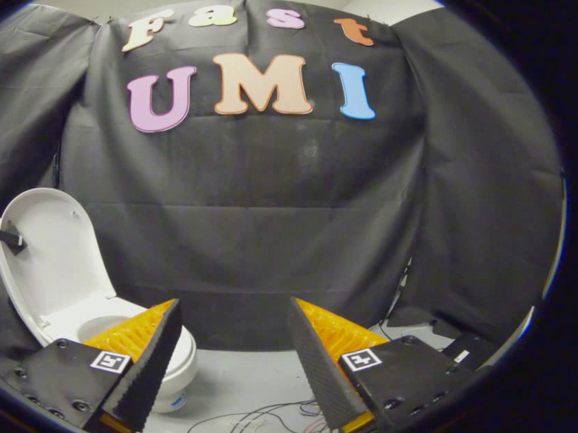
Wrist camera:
**Let me know whether the spot at <83, 93> is farther from the camera than 40 centimetres. True or false?**
True

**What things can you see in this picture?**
A white toilet, colourful letters, black cloth, cables, a pale floor and two gripper fingers.

**How far back from the lens is the pale floor seen at <249, 379>?**
59.7 centimetres

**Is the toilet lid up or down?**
It's up.

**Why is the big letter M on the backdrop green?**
It isn't green; it's a peachy orange.

**Guess how far the black cloth wall seen at <249, 234> is from the lens.**
79.4 centimetres

**How far away from the viewer does the spot at <271, 97> sit?**
71.6 centimetres

